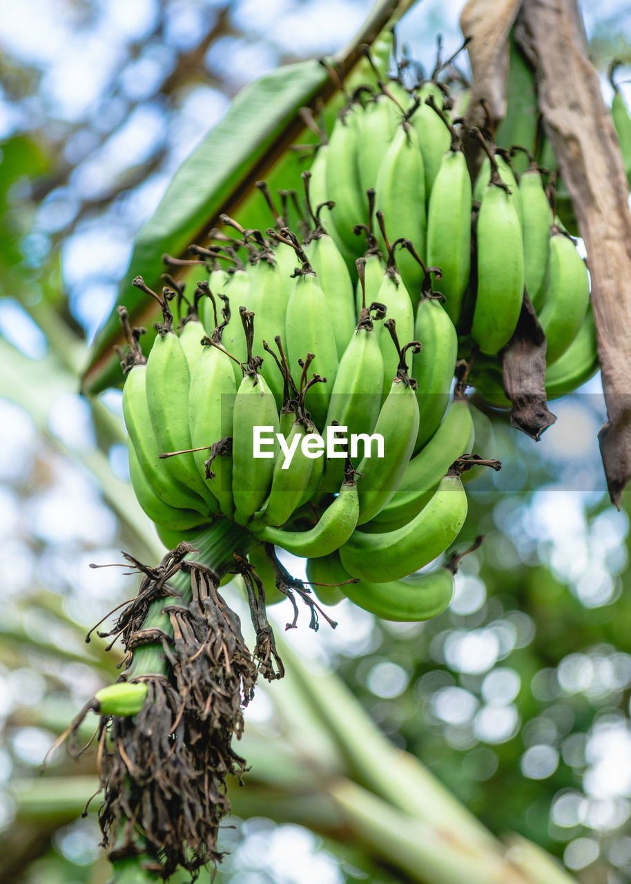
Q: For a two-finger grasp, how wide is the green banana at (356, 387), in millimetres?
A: 32 millimetres
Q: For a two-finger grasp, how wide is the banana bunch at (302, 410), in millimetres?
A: 287 millimetres
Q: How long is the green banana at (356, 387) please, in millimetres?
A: 159 millimetres
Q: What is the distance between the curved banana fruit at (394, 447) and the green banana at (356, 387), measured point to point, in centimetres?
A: 4.9 centimetres
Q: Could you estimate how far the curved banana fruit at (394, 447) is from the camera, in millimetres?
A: 727 millimetres
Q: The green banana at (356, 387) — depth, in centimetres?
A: 73.4 centimetres
